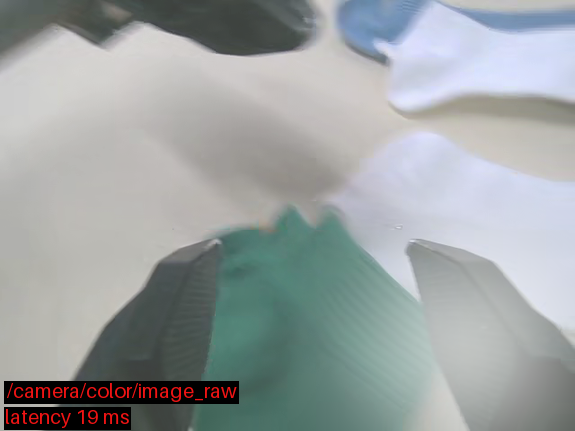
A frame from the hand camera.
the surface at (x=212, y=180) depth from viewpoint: 22.3 centimeters
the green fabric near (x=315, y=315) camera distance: 15.3 centimeters
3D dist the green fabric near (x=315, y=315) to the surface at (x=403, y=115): 14.2 centimeters
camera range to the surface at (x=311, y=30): 9.7 centimeters
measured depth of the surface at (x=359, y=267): 16.1 centimeters
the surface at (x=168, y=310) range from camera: 6.5 centimeters
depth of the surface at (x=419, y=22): 24.8 centimeters
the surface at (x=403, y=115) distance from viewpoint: 22.4 centimeters
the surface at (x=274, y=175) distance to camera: 21.6 centimeters
